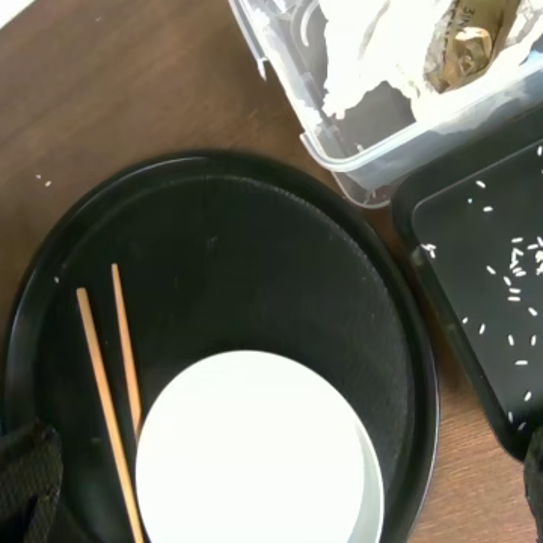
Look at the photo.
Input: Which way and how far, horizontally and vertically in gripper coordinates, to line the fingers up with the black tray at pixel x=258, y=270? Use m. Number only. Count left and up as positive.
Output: [0.025, -0.082]
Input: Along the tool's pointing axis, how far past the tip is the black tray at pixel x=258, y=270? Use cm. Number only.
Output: 26.4
